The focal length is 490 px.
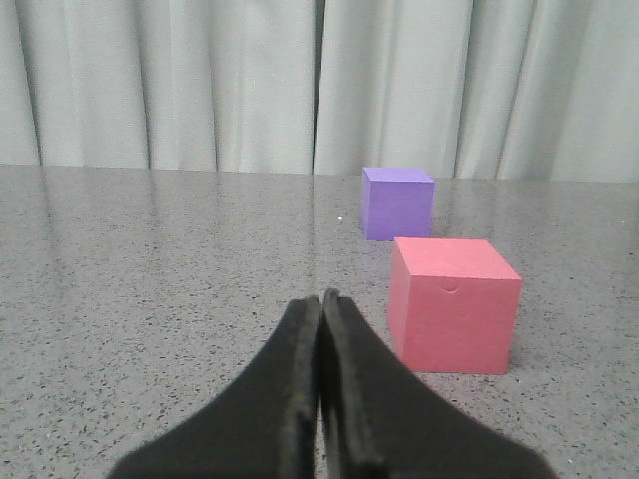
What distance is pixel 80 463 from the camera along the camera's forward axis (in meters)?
0.210

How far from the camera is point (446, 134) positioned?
2.305ft

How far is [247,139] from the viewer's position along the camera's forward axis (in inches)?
28.18

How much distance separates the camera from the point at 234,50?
68.3cm

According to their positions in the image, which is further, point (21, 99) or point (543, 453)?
point (21, 99)

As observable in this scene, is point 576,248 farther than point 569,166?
No

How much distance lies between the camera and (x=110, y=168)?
0.723 meters

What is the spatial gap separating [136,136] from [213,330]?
47.8 cm

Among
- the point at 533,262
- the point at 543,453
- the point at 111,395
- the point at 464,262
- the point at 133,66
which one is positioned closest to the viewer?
the point at 543,453

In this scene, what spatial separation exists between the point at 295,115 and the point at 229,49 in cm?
12.6

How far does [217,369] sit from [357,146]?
511 mm

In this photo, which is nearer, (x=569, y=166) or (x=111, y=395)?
(x=111, y=395)

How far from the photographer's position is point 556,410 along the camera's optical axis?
0.824ft

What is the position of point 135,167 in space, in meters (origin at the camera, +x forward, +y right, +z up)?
(0.721, -0.271, 0.074)

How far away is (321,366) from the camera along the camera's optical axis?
106 mm

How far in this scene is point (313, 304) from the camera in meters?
0.115

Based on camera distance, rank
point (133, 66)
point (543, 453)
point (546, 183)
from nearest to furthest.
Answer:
point (543, 453)
point (133, 66)
point (546, 183)

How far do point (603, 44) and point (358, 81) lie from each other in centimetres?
34.3

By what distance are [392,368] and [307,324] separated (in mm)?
25

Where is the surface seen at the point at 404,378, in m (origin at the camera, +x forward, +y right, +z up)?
(0.081, 0.014, -0.026)

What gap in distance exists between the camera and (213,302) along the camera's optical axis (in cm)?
34.5

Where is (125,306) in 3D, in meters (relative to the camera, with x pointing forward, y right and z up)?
(0.337, -0.133, -0.061)

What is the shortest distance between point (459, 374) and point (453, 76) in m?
0.499
